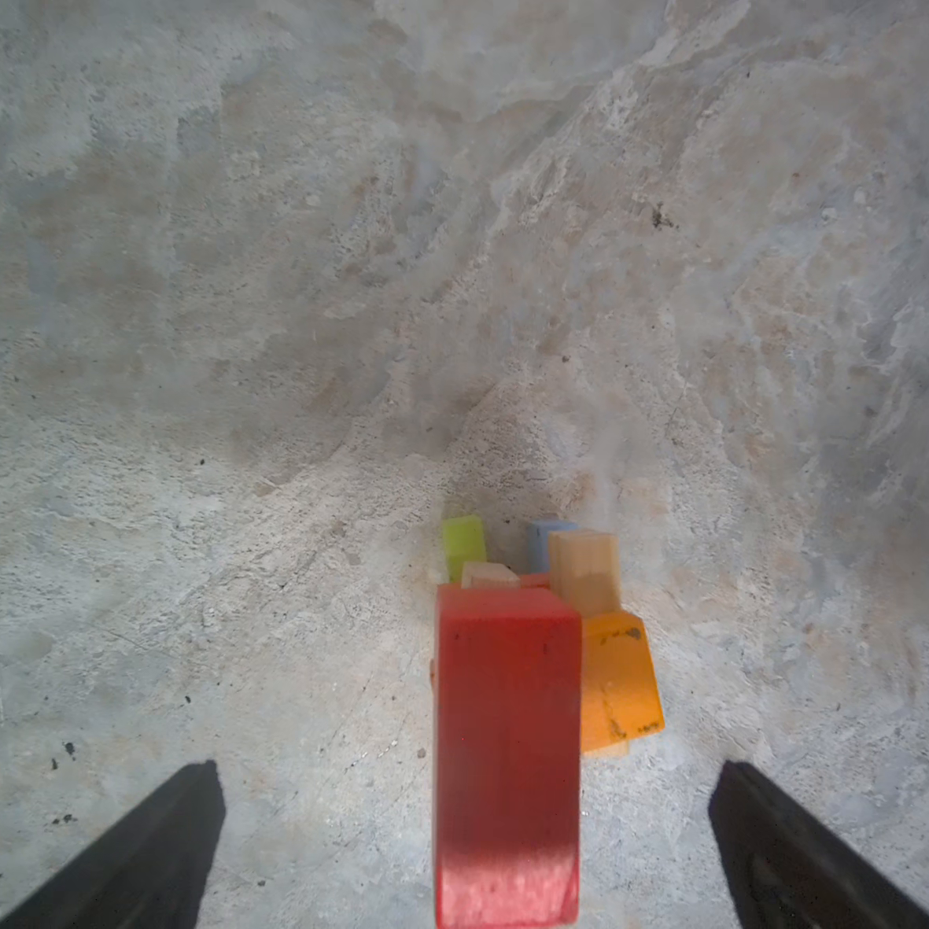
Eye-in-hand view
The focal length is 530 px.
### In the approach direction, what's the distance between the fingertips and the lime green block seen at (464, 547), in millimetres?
104 millimetres

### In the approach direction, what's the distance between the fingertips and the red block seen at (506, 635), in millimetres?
21 millimetres

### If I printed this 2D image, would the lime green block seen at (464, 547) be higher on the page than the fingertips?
Yes

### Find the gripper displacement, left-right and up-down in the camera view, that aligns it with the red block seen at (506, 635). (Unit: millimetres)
Right: 9 millimetres, up: 15 millimetres

